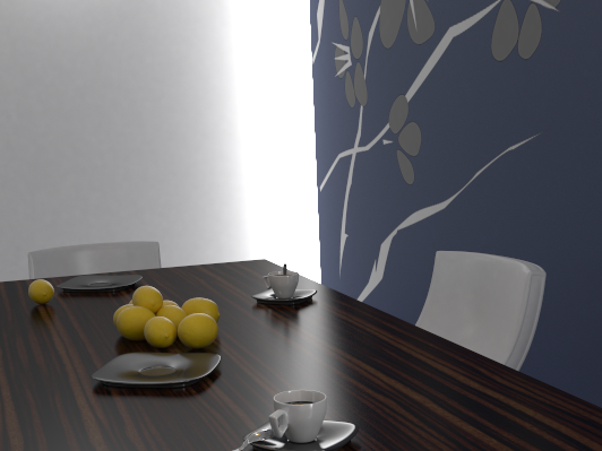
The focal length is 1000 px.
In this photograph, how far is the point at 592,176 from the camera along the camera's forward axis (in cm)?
328

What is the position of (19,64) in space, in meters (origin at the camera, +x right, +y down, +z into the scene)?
(-1.56, -0.89, 5.42)

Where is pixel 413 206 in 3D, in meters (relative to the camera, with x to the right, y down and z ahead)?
(0.50, -0.09, 4.55)

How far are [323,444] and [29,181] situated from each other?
4338 mm

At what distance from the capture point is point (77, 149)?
5573 millimetres

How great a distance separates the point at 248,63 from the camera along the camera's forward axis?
19.2 feet

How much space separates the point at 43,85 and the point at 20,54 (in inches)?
8.2

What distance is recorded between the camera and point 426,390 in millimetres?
1810

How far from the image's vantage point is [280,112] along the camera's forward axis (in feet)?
19.5

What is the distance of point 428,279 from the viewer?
448 centimetres

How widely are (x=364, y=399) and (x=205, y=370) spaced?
339 mm

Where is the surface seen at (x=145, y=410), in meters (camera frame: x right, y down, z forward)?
(-0.27, 0.32, 1.73)

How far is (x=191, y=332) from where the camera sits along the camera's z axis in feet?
6.97

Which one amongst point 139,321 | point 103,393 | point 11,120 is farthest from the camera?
point 11,120

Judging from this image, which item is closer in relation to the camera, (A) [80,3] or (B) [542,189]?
(B) [542,189]

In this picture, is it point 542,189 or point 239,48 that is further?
point 239,48

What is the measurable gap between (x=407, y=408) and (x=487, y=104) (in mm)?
2352

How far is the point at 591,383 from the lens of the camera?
3.39 metres

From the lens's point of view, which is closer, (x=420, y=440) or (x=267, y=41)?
(x=420, y=440)

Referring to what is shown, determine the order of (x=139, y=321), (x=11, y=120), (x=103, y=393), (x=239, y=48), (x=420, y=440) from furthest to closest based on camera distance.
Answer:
(x=239, y=48) > (x=11, y=120) > (x=139, y=321) > (x=103, y=393) > (x=420, y=440)

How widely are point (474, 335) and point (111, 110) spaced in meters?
3.09

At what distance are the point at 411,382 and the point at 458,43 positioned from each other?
2.43 meters

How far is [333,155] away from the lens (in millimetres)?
5457
